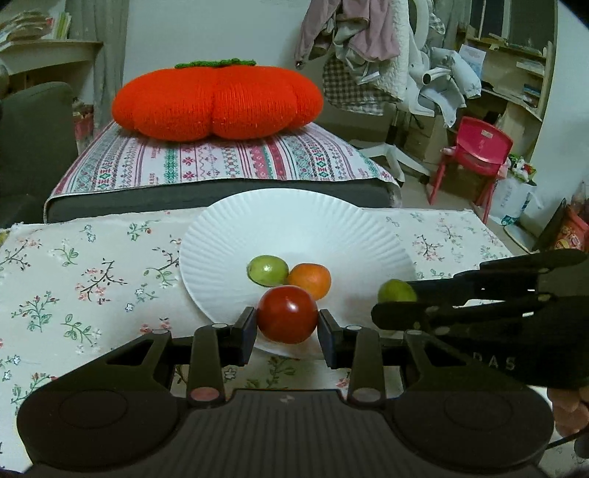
The z-distance from the camera to point column 265, row 324 is 6 in.
The camera sees point column 98, row 406 at a depth of 2 in.
The segment joining point column 98, row 406 and point column 427, row 126 has a length of 88 in.
The segment joining point column 230, row 463 and point column 282, row 24 has a length of 79 in.
The depth of point column 370, row 203 is 18 in.
